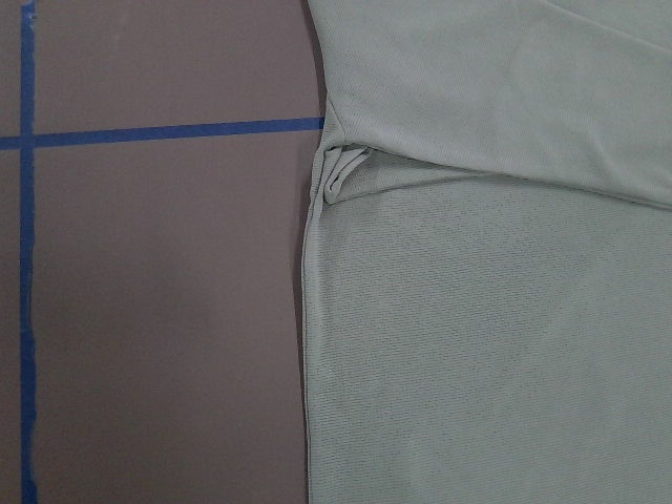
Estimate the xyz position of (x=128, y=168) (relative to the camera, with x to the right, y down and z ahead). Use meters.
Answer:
(-0.152, -0.063, 0.357)

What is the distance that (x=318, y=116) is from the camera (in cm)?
38.1

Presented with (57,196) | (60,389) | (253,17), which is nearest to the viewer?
(60,389)

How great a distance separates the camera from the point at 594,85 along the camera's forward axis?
40.9cm

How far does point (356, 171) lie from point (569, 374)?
22.0 centimetres

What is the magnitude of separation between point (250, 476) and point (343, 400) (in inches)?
3.12

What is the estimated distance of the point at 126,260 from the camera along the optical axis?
345 millimetres

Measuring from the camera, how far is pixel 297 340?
0.347 m

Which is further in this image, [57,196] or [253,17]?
[253,17]

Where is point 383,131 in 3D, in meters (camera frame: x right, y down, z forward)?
(0.036, -0.095, 0.376)

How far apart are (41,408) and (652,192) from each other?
48.2 centimetres

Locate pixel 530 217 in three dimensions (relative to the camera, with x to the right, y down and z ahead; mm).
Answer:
(152, -29, 382)

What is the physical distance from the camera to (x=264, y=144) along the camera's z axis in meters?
0.371

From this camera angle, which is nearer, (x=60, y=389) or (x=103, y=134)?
(x=60, y=389)

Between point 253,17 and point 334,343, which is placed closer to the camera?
point 334,343

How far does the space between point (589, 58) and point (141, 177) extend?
37.9cm

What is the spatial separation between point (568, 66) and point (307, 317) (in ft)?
0.994

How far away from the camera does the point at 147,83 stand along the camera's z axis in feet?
1.216

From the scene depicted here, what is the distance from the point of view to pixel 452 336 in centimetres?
35.8

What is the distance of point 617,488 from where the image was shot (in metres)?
0.351

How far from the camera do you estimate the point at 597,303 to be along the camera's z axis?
14.77 inches

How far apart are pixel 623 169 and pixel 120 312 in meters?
0.402

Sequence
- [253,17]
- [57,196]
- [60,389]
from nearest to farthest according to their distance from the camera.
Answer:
1. [60,389]
2. [57,196]
3. [253,17]
